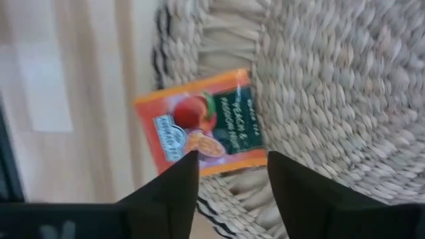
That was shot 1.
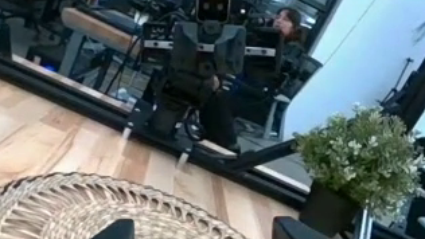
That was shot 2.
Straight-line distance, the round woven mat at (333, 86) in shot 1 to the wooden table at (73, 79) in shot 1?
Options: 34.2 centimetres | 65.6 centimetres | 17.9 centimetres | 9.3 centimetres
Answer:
17.9 centimetres
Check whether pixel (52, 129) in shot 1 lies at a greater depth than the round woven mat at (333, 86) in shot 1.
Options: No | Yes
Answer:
Yes
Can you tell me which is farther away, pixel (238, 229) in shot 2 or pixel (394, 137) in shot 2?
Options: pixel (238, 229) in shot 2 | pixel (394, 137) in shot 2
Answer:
pixel (394, 137) in shot 2
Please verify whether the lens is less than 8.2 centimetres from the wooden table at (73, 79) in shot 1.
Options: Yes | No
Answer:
No
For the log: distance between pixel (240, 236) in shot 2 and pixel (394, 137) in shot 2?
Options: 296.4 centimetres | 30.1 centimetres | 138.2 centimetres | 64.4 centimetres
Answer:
30.1 centimetres
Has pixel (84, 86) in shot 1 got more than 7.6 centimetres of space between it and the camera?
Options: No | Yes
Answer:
Yes
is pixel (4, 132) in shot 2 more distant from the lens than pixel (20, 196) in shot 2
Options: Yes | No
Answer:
Yes
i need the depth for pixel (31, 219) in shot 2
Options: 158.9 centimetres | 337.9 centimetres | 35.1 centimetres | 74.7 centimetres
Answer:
35.1 centimetres
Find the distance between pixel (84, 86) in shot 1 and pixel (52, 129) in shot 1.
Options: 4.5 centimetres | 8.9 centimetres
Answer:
4.5 centimetres
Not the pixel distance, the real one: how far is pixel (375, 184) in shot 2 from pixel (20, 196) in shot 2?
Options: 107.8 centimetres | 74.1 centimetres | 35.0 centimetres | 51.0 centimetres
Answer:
51.0 centimetres
